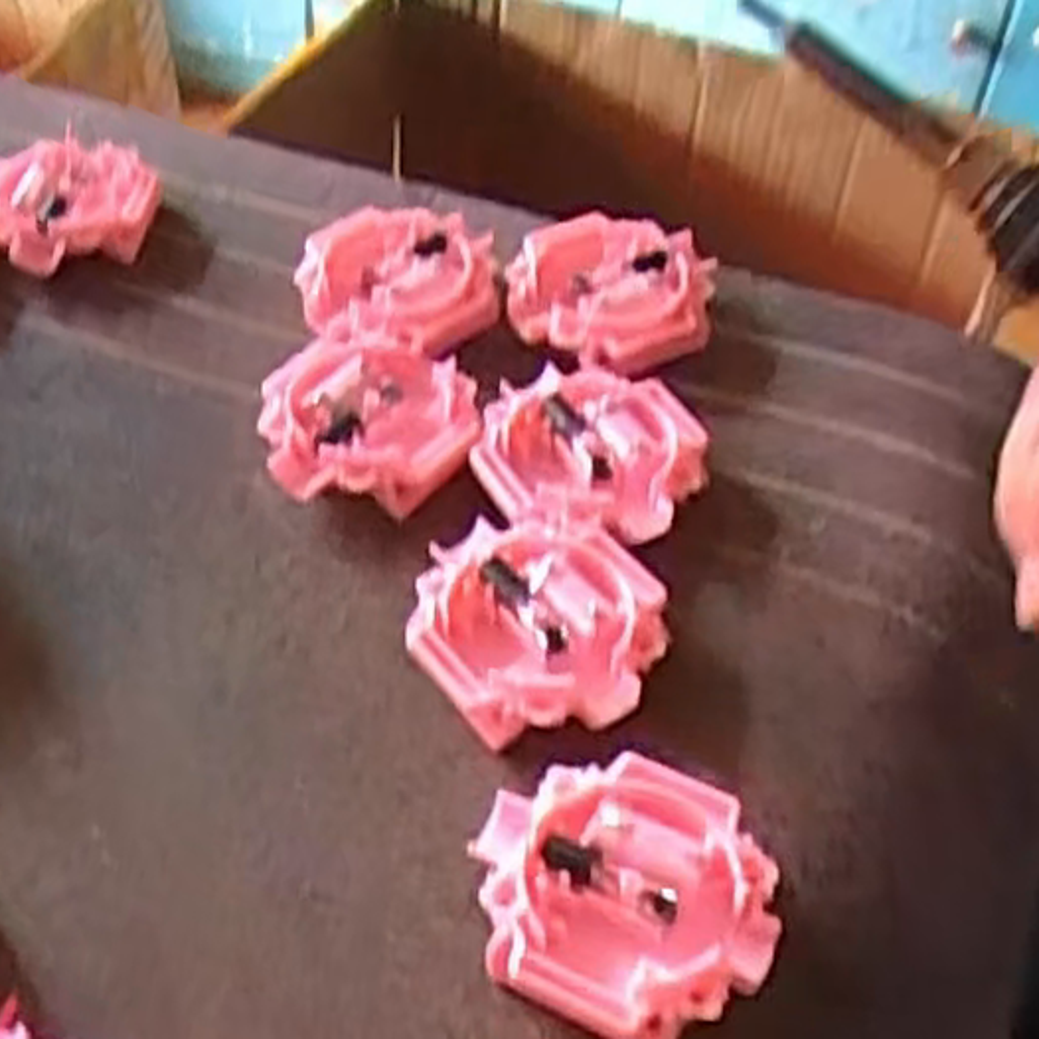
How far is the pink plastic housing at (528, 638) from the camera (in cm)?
31.4
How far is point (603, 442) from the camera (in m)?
0.34
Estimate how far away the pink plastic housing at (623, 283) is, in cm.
38.5
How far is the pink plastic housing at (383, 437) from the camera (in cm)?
36.2
